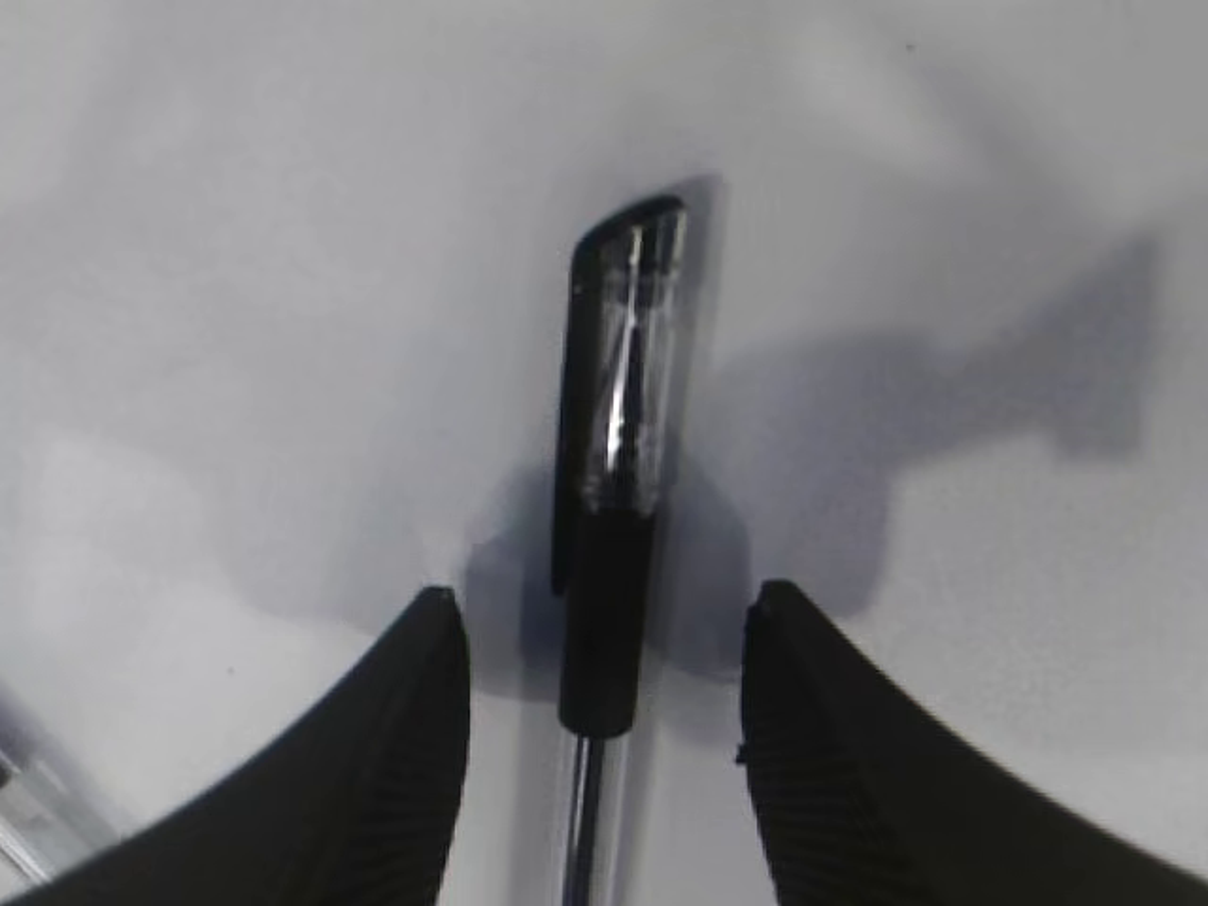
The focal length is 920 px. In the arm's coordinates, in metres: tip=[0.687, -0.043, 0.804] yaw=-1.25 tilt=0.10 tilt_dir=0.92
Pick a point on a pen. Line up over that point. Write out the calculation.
Pen: at (614, 548)
Going straight down, the gripper lands at: (598, 612)
Offset right in the picture: about 0.002 m
Offset up in the picture: about 0.012 m
Picture right, in the arm's axes = (cos(yaw), sin(yaw)) = (cos(-1.25), sin(-1.25)) = (0.315, -0.949)
Picture up, in the arm's axes = (-sin(yaw), cos(yaw)) = (0.949, 0.315)
Move = offset right * picture right + offset up * picture up = 0.002 * (0.315, -0.949) + 0.012 * (0.949, 0.315) = (0.012, 0.002) m
New position = tip + move = (0.687, -0.043) + (0.012, 0.002) = (0.699, -0.041) m
Distance to move = sqrt(0.012^2 + 0.002^2) = 0.012 m
Lined up already (within 0.02 m)? 0.012 < 0.02, so yes
